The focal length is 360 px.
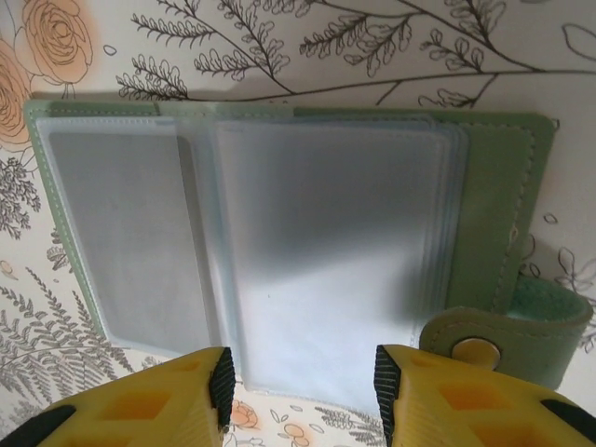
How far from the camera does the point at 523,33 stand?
74 millimetres

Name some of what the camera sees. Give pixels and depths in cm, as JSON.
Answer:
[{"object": "grey card", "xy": [121, 233], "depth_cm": 12.6}, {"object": "holder", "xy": [279, 242], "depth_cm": 10.6}]

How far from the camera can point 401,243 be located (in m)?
0.096

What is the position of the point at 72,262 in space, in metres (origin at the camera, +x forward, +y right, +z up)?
(0.158, -0.100, -0.017)

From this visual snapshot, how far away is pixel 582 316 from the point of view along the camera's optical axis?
0.268ft

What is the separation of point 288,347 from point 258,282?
0.027 meters

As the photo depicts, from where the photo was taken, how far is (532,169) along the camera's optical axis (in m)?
0.082

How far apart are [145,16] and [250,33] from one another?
33mm

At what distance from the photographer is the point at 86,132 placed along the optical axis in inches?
4.48

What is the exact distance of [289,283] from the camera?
11.2 centimetres

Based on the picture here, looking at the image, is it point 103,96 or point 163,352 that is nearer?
point 103,96

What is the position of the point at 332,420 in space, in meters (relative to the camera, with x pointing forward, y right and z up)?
(0.143, 0.013, -0.078)

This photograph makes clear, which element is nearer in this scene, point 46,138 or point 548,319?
point 548,319

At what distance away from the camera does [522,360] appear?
0.081 metres

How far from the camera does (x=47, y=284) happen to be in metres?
0.172

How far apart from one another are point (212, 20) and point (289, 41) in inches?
0.86

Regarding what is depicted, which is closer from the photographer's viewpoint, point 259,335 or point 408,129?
point 408,129

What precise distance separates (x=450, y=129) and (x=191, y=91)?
7.1 cm
